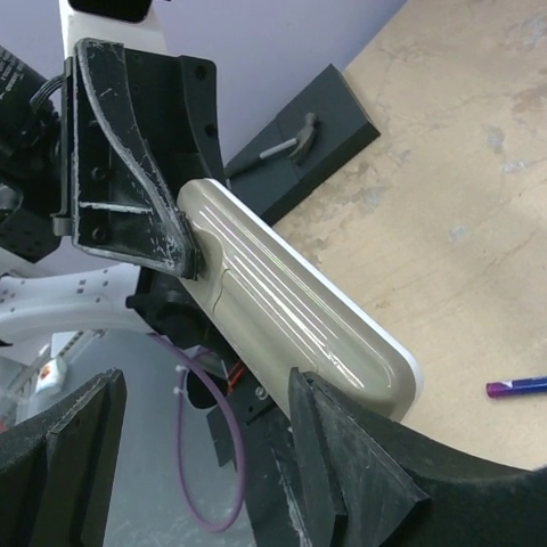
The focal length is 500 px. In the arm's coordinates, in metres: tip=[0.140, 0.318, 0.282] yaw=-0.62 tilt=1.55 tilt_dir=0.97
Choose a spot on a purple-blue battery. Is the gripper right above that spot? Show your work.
Purple-blue battery: at (544, 384)
Where the gripper would land: (543, 532)
Error right in the picture ≈ 0.037 m
Error up in the picture ≈ 0.078 m
Picture right, in the arm's axes = (cos(yaw), sin(yaw)) = (cos(-0.62), sin(-0.62)) = (0.814, -0.581)
Picture up, in the arm's axes = (-sin(yaw), cos(yaw)) = (0.581, 0.814)
Move = error right × picture right + error up × picture up = 0.037 × (0.814, -0.581) + 0.078 × (0.581, 0.814) = (0.075, 0.042) m
Target = tip + move = (0.140, 0.318) + (0.075, 0.042) = (0.215, 0.360) m
Length of the move = √(0.075² + 0.042²) = 0.086 m
Lined up (within 0.02 m)? 0.086 ≥ 0.02, so no
